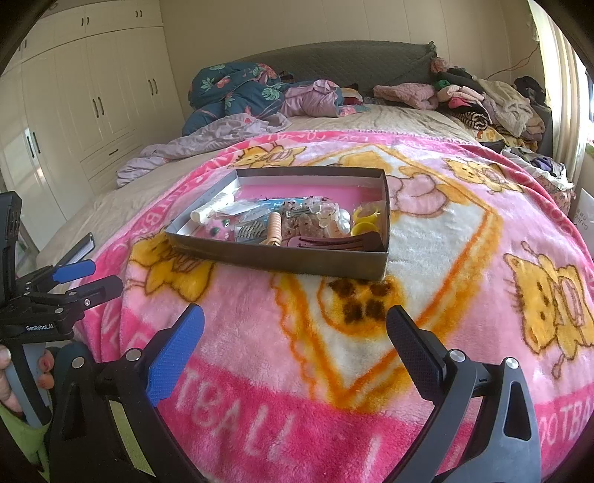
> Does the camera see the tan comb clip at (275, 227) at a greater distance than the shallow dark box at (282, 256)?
Yes.
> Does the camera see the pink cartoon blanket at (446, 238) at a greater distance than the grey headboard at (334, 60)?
No.
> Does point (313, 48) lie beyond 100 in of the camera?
No.
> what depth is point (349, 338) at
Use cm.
Somewhere near 19.4 cm.
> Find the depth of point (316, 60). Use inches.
The camera is 60.7 in from point (316, 60).
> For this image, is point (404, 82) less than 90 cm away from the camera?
No.
